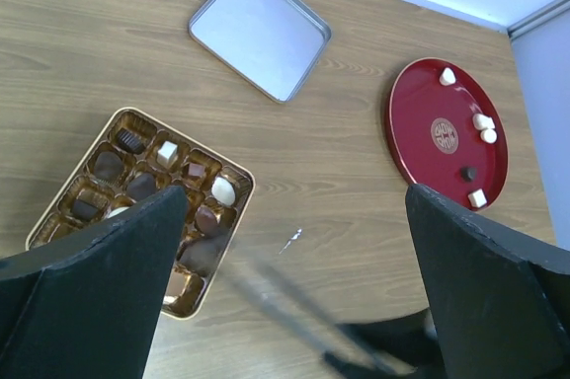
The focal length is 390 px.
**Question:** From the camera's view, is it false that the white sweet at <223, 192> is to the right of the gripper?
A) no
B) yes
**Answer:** B

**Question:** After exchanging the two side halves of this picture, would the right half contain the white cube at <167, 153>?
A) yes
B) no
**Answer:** A

